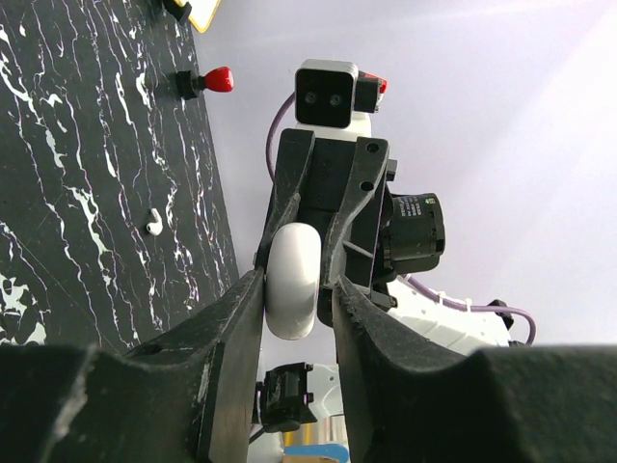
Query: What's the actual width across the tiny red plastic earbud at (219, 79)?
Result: 0.042 m
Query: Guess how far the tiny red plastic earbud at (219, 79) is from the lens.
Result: 0.542 m
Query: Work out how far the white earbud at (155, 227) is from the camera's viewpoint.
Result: 0.421 m
